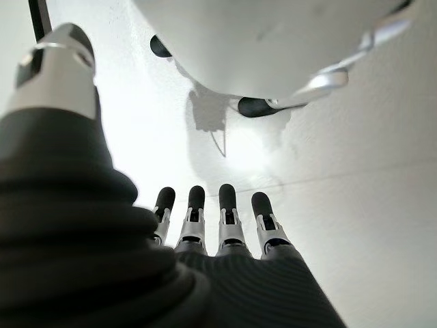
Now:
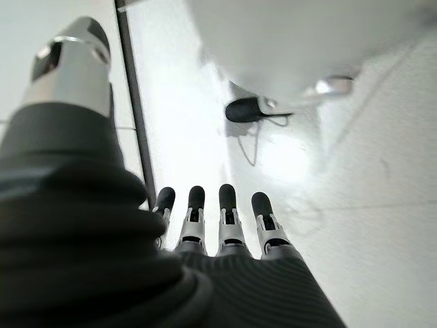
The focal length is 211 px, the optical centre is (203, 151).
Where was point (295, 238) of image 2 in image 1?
hidden
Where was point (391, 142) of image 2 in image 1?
[293, 127]
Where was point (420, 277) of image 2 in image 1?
[321, 238]
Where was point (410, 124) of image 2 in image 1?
[307, 111]
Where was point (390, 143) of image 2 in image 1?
[293, 128]
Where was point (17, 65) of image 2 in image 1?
out of view
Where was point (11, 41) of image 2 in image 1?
out of view
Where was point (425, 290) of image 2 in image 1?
[326, 248]
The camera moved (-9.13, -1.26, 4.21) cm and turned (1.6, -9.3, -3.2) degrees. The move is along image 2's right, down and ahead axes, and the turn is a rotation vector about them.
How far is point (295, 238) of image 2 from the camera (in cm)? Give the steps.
Same point in image 1: hidden, so can't triangulate
Depth by eye ~ 55.7 cm
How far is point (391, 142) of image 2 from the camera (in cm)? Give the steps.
Same point in image 1: (293, 127)
Lens distortion: too large to triangulate
Depth by eye ~ 50.7 cm
